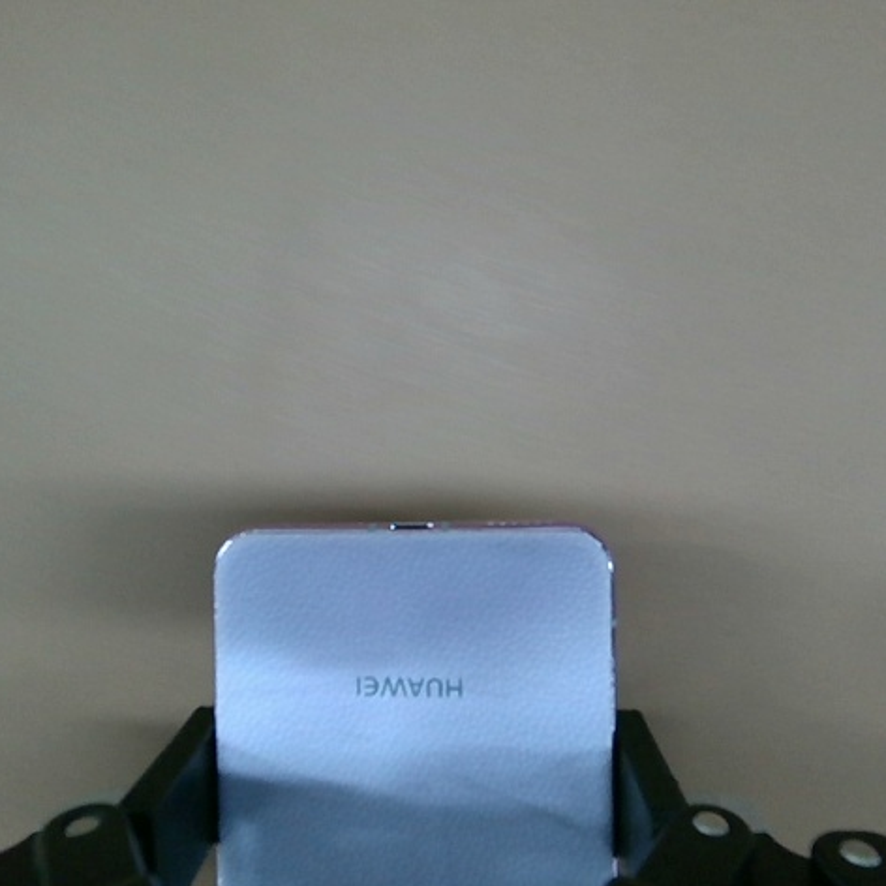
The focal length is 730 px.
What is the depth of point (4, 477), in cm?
16.9
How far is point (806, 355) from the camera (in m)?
0.177
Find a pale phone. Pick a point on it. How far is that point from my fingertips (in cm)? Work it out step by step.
Where the fingertips would meet: at (418, 733), depth ≈ 16.4 cm
Pale phone: at (417, 674), depth ≈ 12.8 cm
Forward = object depth - fingertip depth = 12.8 - 16.4 = -3.6 cm
Right of the fingertips ≈ 0.2 cm
Down from the fingertips ≈ -2.4 cm
Straight-line distance = √(forward² + right² + down²) = √((-3.6)² + 0.2² + (-2.4)²) = 4.3 cm
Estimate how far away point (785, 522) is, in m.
0.179
